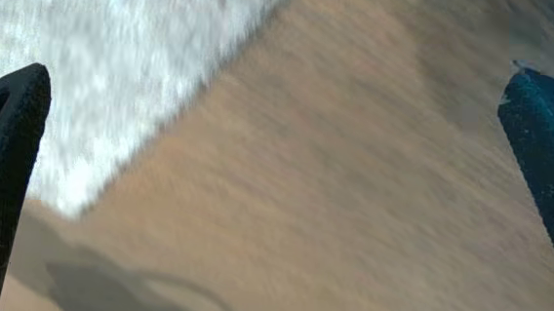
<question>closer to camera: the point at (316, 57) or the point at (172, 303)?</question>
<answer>point at (316, 57)</answer>
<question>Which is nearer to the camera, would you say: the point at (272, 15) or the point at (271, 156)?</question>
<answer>point at (272, 15)</answer>
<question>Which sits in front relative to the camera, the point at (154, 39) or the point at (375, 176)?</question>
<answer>point at (154, 39)</answer>
